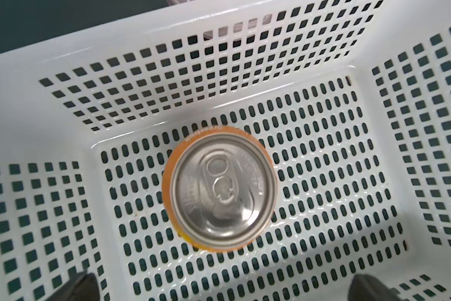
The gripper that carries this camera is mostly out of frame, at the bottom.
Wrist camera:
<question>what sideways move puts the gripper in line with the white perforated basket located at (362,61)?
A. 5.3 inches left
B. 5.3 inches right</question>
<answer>B.</answer>
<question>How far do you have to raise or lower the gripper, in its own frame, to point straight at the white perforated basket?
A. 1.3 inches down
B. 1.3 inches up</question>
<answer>B.</answer>
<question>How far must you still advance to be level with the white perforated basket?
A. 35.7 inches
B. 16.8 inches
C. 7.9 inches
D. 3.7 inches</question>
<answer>C.</answer>
